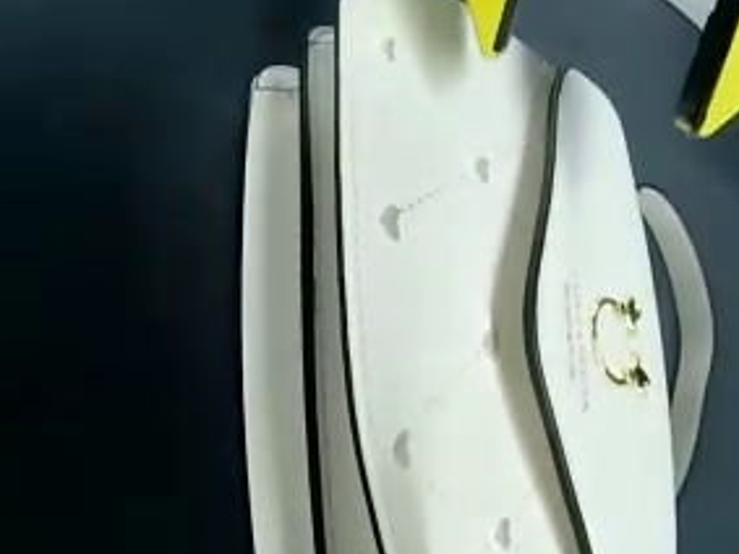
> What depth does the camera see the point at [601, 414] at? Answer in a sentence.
The distance from the camera to the point at [601, 414] is 5.2 inches.
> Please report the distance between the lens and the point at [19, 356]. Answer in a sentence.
The depth of the point at [19, 356] is 4.6 inches.
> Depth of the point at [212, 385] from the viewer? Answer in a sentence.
The estimated depth of the point at [212, 385] from the camera is 5.6 inches.
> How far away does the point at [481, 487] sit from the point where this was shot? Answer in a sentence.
From where the picture was taken, the point at [481, 487] is about 4.4 inches away.
